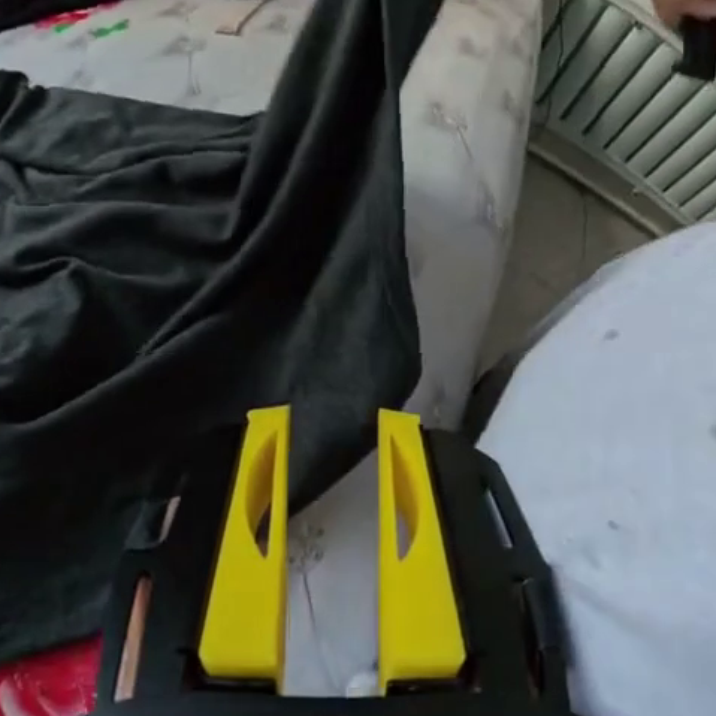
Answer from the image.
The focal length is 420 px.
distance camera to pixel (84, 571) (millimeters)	159
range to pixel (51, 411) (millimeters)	187
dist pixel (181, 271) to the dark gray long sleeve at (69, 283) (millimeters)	67
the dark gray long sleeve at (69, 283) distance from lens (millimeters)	206
